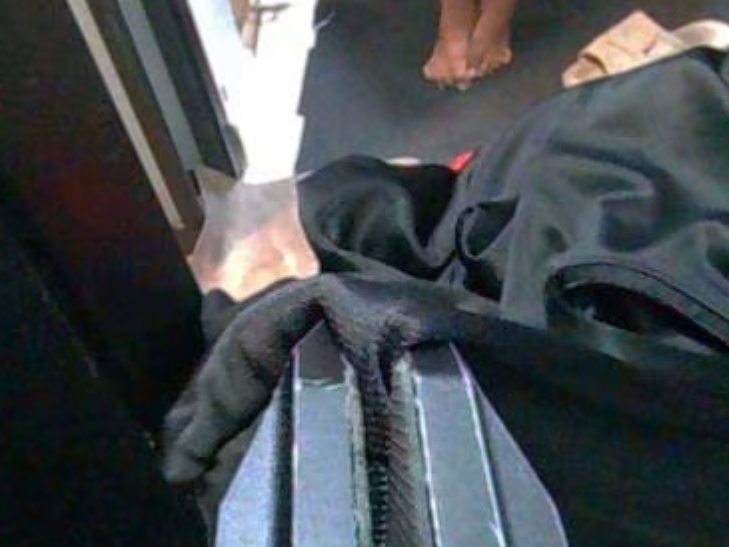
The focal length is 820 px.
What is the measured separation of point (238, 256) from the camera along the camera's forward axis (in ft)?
3.845

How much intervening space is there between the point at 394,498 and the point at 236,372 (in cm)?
5.1

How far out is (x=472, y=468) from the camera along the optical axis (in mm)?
72

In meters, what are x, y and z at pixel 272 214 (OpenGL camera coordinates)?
(-0.141, 0.089, -1.226)

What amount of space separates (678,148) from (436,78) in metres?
1.042

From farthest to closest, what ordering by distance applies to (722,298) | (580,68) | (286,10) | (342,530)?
(286,10) → (580,68) → (722,298) → (342,530)

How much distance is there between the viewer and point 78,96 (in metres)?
0.319

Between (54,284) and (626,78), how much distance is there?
28.0 centimetres

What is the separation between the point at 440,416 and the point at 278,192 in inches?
47.43

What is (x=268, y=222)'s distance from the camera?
1.216m

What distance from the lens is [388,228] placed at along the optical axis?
37.8cm

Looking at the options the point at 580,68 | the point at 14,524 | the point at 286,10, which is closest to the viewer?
the point at 14,524

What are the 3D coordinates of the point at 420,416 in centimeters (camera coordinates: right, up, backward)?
(0.5, -1.3, -7.6)

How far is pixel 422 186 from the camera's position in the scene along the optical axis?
1.307ft

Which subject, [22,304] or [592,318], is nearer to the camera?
[22,304]

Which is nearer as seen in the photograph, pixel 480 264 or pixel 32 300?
pixel 32 300

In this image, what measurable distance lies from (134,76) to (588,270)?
78.0 cm

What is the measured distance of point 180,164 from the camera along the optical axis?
42.78 inches

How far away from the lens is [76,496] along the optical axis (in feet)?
0.842

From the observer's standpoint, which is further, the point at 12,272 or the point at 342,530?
the point at 12,272

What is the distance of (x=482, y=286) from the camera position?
0.356 meters

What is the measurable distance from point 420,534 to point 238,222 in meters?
1.180

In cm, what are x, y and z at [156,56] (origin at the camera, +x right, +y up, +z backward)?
(-28.6, 29.8, -108.4)
